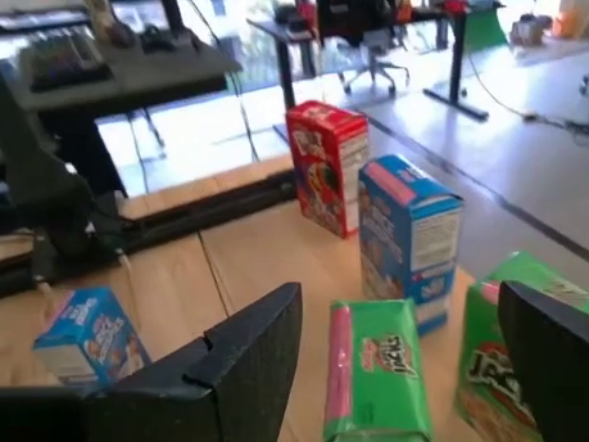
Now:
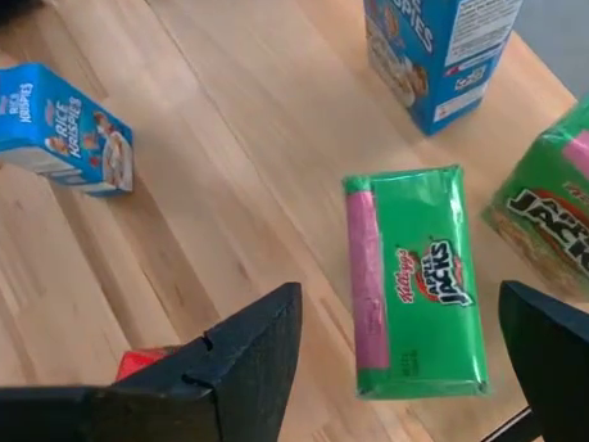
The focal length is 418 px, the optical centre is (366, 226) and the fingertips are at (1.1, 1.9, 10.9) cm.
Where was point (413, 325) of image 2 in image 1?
[372, 385]
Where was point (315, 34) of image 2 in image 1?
[325, 275]
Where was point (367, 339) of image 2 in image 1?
[335, 396]
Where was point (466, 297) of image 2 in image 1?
[413, 371]
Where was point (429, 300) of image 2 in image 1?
[385, 370]
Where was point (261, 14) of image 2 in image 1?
[288, 265]
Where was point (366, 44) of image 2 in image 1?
[361, 279]
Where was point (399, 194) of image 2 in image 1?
[368, 309]
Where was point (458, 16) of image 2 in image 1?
[415, 231]
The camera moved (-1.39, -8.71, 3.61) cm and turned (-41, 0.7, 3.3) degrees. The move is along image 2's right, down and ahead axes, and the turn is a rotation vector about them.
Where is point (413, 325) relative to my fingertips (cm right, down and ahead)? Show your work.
Match in image 1: (372, 385)
Lens distortion: small
Corrected for the turn = (372, 385) rotated by (41, -0.7, -3.3) degrees = (367, 72)
Shift in y = 72 - 325 = -253 px
Pixels from centre = 72 - 226 = -154 px
Depth = (focal length * move down - pixels from centre * move ahead) / shift = (418 * (-8.71) - (-154) * 3.61) / (-253) = (-3640.78 - (-555.94)) / (-253) = -3084.84 / (-253) = 12.2 cm
Right of the camera = (x - centre x) * depth / focal length = (413 - 366) * 12.2 / 418 = 1.4 cm
Down from the camera = (y - centre y) * depth / focal length = (325 - 226) * 12.2 / 418 = 2.9 cm
From the fingertips = (right, down, depth) - fingertips = (1.4, 2.9, 12.2) - (1.1, 1.9, 10.9) = (0.3, 1.0, 1.3) cm
Between the fingers? maybe
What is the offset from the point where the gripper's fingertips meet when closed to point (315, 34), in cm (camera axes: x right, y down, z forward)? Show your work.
Match in image 1: (325, 275)
Lens distortion: small
Corrected for the turn = (325, 275) rotated by (41, -0.7, -3.3) degrees = (304, -56)
Shift in y = -56 - 34 = -90 px
Pixels from centre = -56 - 226 = -282 px
Depth = (focal length * move down - pixels from centre * move ahead) / shift = (418 * (-8.71) - (-282) * 3.61) / (-90) = (-3640.78 - (-1018.02)) / (-90) = -2622.76 / (-90) = 29.1 cm
Right of the camera = (x - centre x) * depth / focal length = (315 - 366) * 29.1 / 418 = -3.6 cm
Down from the camera = (y - centre y) * depth / focal length = (34 - 226) * 29.1 / 418 = -13.4 cm
From the fingertips = (right, down, depth) - fingertips = (-3.6, -13.4, 29.1) - (1.1, 1.9, 10.9) = (-4.7, -15.3, 18.2) cm
Between the fingers? no
